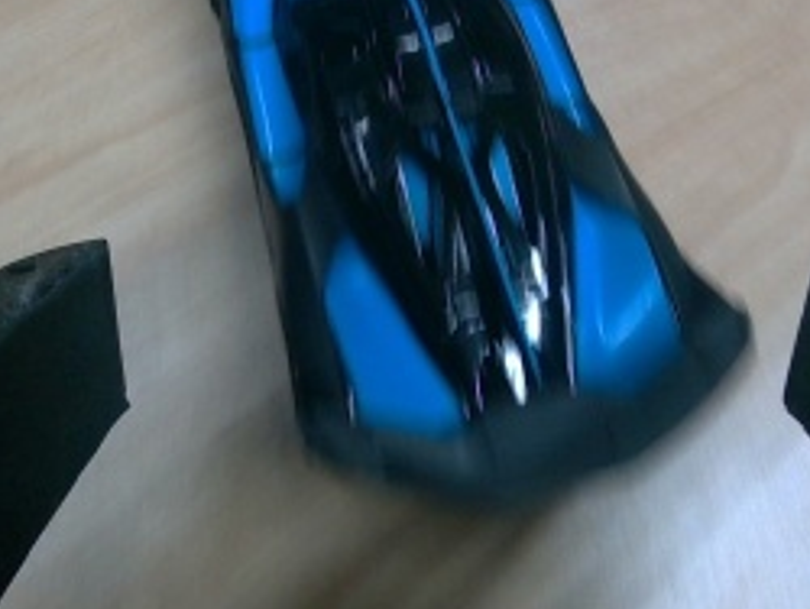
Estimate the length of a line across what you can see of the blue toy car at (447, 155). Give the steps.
Actual span ≈ 5.9 cm
Endpoints: (271, 252), (581, 83)
Apparent span = √((581 - 271)² + (252 - 83)²) = 353 px
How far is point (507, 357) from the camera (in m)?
0.10
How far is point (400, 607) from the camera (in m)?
0.12
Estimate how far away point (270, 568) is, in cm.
11.8
